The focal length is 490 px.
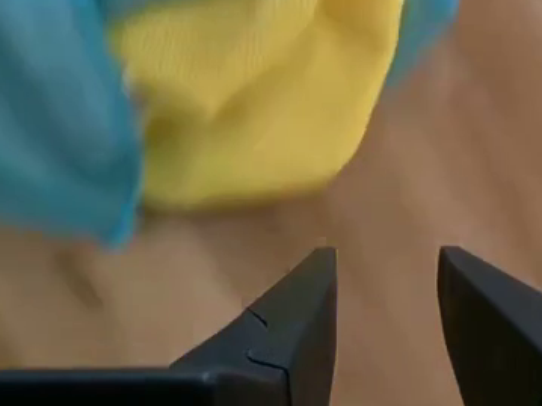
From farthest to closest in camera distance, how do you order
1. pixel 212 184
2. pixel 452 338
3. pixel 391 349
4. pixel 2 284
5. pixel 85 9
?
1. pixel 2 284
2. pixel 391 349
3. pixel 212 184
4. pixel 85 9
5. pixel 452 338

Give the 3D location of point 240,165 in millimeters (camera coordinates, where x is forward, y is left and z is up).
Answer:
(175, 10, 13)

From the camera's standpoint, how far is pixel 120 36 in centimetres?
15.1

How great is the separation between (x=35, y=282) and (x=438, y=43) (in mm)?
194

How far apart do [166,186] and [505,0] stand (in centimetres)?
15.1

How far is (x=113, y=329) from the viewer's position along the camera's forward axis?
21.8cm

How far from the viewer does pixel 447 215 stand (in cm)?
19.3

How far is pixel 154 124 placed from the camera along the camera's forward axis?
166mm

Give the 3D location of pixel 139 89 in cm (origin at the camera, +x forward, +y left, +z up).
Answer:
(15.5, 3.9, 3.5)

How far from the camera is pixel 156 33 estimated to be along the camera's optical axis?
0.151 metres

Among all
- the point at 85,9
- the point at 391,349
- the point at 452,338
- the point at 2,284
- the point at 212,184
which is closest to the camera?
the point at 452,338

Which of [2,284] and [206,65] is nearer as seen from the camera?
[206,65]

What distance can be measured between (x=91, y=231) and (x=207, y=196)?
0.040 meters

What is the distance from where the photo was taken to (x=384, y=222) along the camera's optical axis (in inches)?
7.78

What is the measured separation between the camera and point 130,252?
0.214 meters

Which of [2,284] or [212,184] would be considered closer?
[212,184]

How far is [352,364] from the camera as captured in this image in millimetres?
204

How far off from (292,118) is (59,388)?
0.462 feet

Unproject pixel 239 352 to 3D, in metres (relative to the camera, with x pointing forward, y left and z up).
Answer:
(0.063, 0.004, -0.019)

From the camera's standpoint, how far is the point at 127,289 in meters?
0.216

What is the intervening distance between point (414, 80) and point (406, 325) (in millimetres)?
101

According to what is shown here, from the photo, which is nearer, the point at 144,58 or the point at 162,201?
the point at 144,58
